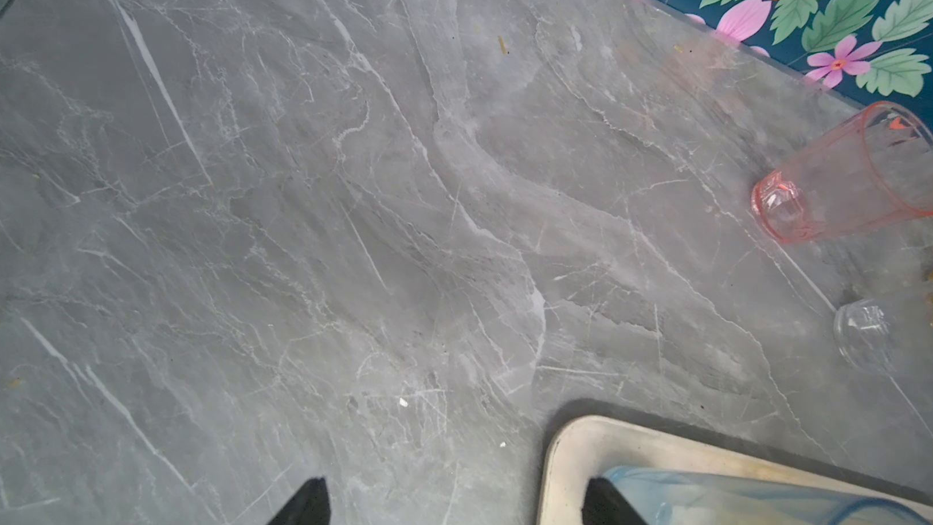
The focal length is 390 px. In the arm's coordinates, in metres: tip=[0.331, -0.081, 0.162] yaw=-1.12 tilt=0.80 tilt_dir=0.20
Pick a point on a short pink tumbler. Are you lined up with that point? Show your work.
Short pink tumbler: pixel (866, 179)
Spot straight below the gripper: (396, 448)
Gap right in the image ≈ 0.305 m
Gap up in the image ≈ 0.159 m
Image right, in the arm's axes = (cos(yaw), sin(yaw)) = (cos(-1.12), sin(-1.12)) = (0.436, -0.900)
Image up, in the arm's axes = (-sin(yaw), cos(yaw)) = (0.900, 0.436)
Move = gap right × image right + gap up × image up = 0.305 × (0.436, -0.900) + 0.159 × (0.900, 0.436) = (0.276, -0.205) m
Target = tip + move = (0.331, -0.081) + (0.276, -0.205) = (0.607, -0.286) m
Length of the move = √(0.276² + (-0.205)²) = 0.344 m
Lined up (within 0.02 m)? 0.344 ≥ 0.02, so no
